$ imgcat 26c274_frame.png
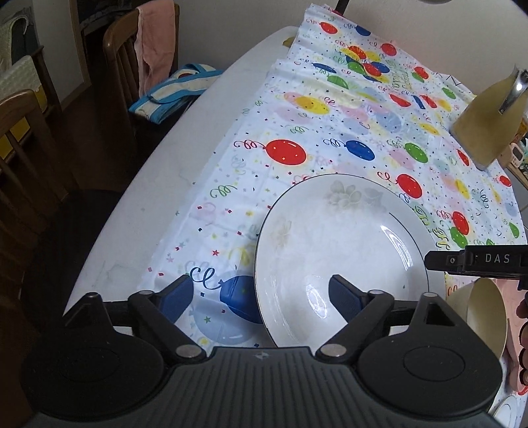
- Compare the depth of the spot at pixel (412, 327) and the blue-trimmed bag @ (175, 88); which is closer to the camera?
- The spot at pixel (412, 327)
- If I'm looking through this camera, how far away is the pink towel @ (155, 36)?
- About 59 cm
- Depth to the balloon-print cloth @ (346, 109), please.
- About 36 cm
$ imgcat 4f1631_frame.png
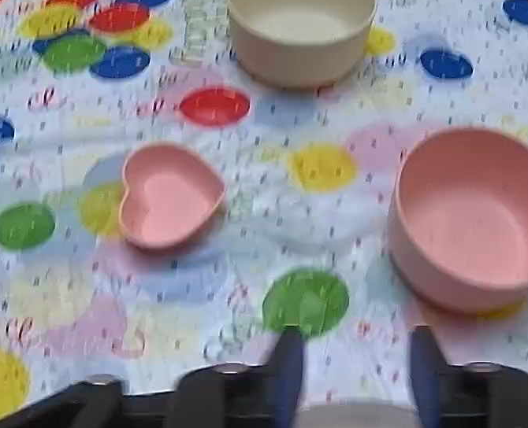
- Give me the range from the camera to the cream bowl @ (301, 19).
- About 46 cm
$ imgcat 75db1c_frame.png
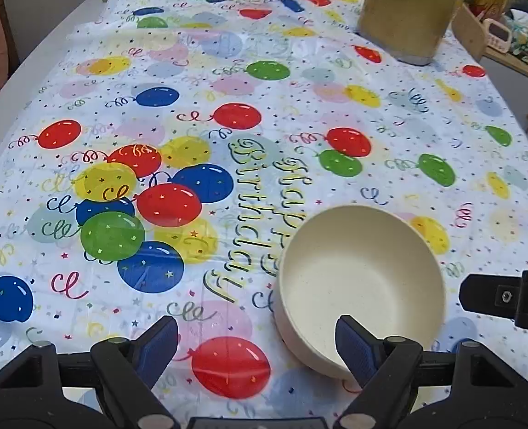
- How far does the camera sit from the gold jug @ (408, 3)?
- About 40 cm
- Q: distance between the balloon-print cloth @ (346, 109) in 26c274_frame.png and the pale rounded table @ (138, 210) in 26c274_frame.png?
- About 34 cm
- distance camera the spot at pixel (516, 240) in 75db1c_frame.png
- About 30 cm
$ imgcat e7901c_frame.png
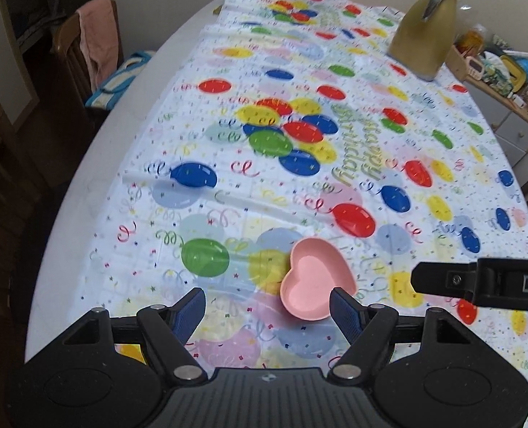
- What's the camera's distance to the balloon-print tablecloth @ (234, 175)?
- About 29 cm
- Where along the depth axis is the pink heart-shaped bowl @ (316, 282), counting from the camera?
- About 24 cm
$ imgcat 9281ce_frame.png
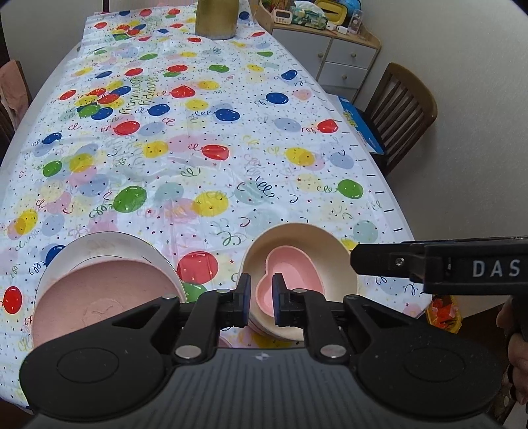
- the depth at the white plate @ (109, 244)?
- About 25 cm
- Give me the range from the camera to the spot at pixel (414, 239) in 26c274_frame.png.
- About 23 cm
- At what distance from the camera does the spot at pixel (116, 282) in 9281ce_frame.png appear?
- About 23 cm
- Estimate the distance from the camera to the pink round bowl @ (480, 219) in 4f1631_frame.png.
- About 37 cm
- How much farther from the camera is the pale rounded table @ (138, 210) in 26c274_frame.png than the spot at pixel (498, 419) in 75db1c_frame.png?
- 17 cm
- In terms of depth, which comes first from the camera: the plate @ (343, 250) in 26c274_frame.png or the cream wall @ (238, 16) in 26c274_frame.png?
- The plate
